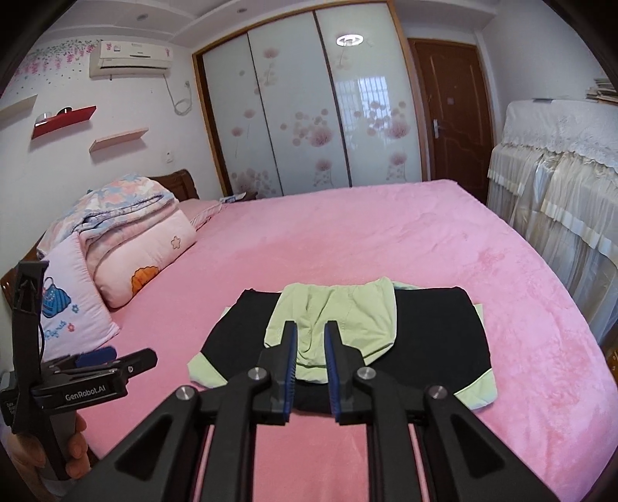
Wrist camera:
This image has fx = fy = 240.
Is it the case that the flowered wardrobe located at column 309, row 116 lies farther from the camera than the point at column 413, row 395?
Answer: yes
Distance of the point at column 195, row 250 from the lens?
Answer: That's 1.097 meters.
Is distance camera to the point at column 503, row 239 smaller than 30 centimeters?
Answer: no
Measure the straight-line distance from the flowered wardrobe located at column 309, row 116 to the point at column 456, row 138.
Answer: Just about 1.751 meters.
